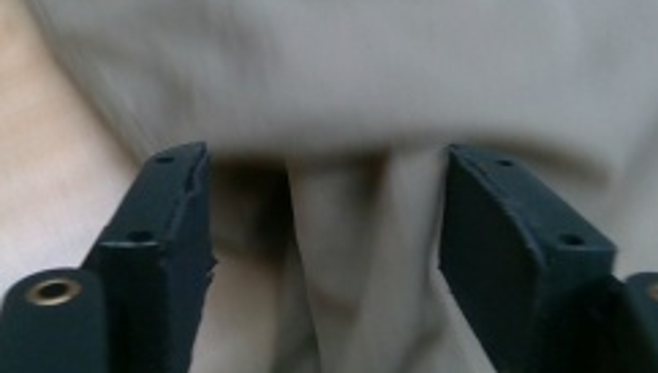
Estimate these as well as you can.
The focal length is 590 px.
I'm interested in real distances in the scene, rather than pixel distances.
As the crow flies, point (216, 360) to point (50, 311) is 8.3 centimeters.
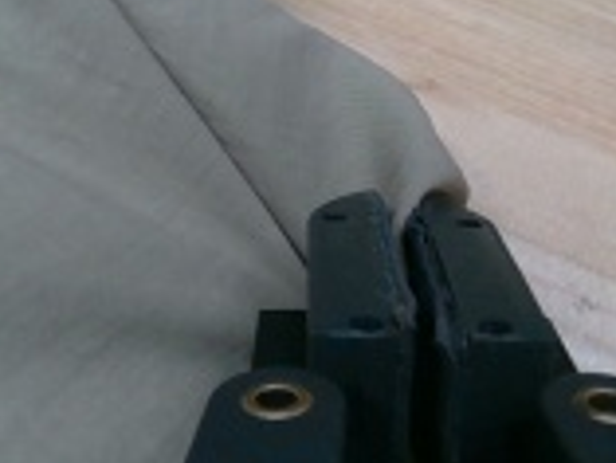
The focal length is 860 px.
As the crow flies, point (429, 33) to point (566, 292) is 5.1 centimeters.
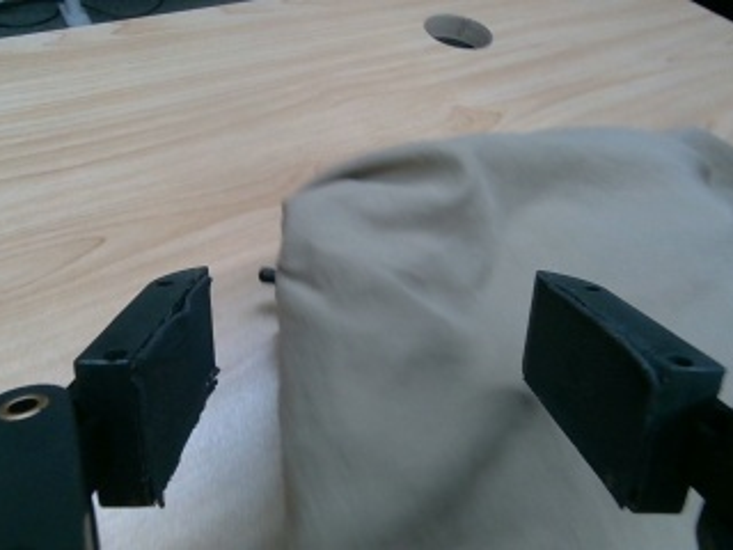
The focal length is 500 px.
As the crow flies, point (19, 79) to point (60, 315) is 16.2 centimeters.
